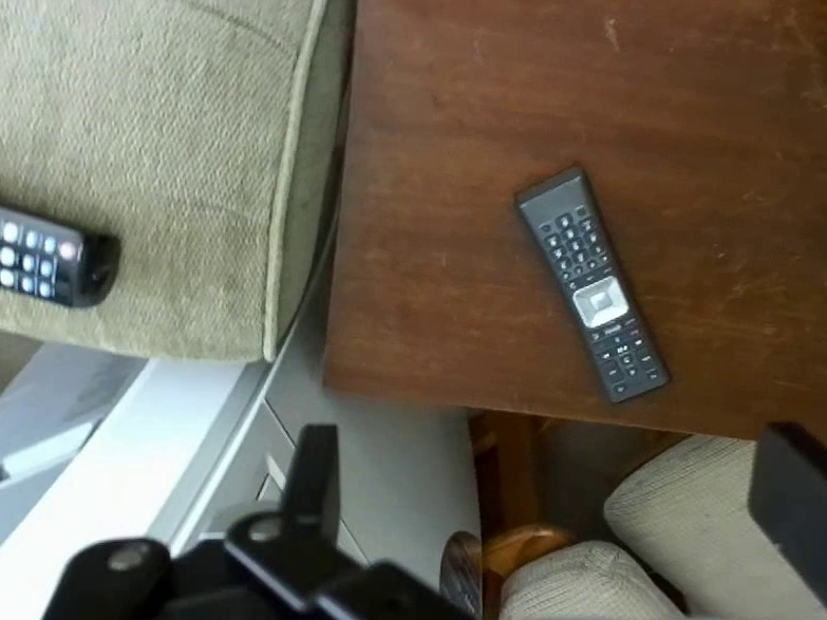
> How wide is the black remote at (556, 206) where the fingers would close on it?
4.3 cm
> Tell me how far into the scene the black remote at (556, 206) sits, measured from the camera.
54.5 cm
